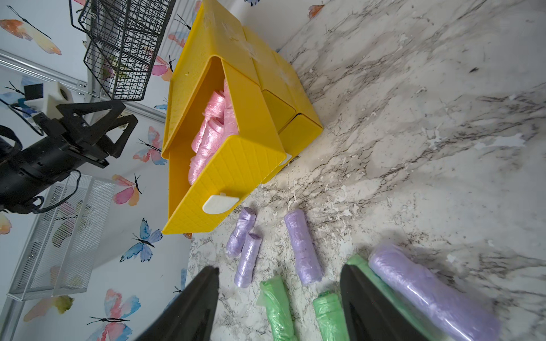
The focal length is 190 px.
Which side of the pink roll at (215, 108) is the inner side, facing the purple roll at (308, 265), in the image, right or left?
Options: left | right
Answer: right
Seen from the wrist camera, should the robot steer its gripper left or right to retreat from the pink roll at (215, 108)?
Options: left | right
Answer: right
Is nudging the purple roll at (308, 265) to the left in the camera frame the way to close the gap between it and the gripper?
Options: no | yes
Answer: yes
